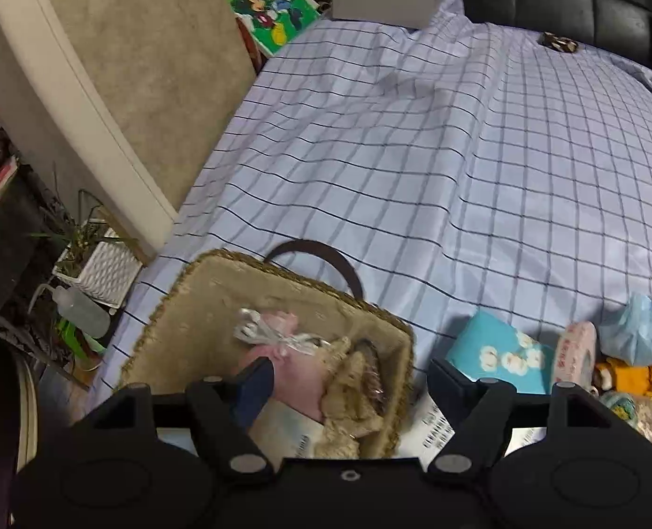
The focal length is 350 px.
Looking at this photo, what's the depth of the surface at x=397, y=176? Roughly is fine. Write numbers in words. Three hundred eighty-six millimetres
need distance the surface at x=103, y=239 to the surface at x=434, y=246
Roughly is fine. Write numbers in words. Five hundred forty-three millimetres
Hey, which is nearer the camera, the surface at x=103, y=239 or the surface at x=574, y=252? The surface at x=574, y=252
